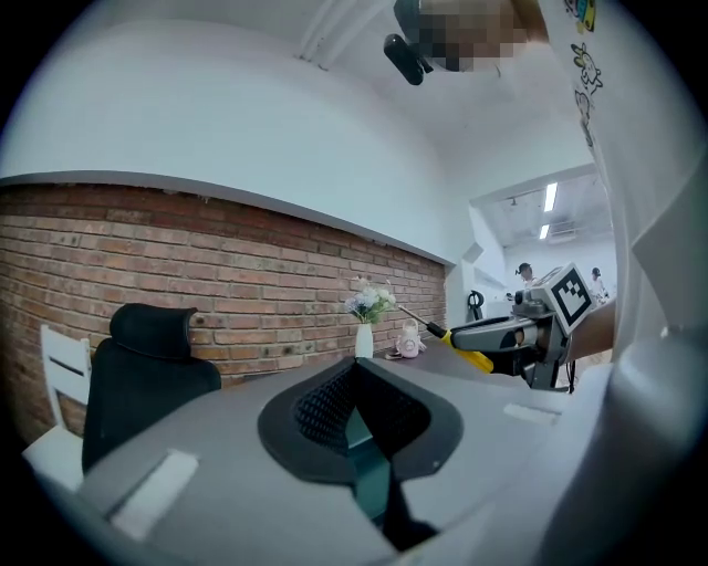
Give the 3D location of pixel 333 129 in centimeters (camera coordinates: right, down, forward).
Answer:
(-12.8, -82.0, 74.0)

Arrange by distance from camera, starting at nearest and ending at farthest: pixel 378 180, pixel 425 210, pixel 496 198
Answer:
pixel 378 180 < pixel 425 210 < pixel 496 198

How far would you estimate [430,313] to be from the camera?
136.1cm

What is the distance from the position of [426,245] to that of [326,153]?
0.888 metres

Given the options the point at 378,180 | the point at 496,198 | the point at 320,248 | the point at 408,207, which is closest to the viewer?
the point at 320,248

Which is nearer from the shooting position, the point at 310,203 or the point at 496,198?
the point at 310,203

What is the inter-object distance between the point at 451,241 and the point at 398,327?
1049 mm

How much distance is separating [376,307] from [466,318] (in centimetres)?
125.3

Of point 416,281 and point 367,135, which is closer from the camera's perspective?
point 367,135

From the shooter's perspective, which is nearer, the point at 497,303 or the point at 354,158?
the point at 354,158

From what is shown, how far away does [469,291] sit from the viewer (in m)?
1.533

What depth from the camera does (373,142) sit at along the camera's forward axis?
0.945m

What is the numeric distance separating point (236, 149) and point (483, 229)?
3795 millimetres

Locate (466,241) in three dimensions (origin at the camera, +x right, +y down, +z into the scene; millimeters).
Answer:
(1081, -359, 1460)

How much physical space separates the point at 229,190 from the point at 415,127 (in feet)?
7.045

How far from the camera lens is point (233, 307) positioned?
533 millimetres

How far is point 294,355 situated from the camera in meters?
0.650

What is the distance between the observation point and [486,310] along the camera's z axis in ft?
7.415

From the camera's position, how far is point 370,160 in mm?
890

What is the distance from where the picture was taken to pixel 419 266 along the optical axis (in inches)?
52.08

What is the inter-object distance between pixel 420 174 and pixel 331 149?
95.5 cm

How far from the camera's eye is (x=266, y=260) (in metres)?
0.627

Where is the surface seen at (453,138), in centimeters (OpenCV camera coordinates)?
(124.9, -181.1, 161.1)
